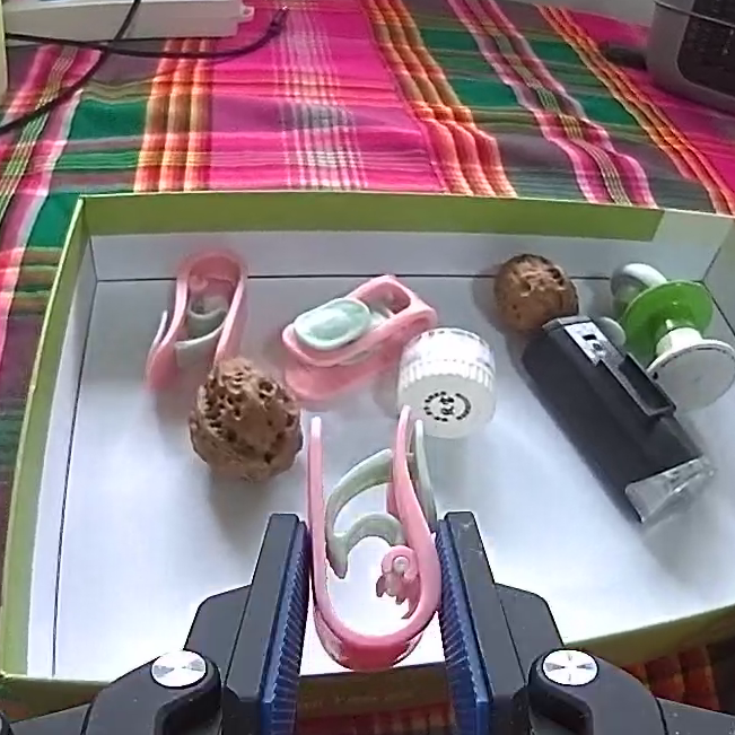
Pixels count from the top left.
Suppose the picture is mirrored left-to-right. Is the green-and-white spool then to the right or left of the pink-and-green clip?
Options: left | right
left
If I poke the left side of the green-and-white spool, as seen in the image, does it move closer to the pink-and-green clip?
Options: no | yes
no
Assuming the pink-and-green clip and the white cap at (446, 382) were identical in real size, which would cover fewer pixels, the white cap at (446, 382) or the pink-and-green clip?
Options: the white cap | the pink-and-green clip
the white cap
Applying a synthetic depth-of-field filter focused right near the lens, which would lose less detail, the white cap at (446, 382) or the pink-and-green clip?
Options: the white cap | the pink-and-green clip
the pink-and-green clip
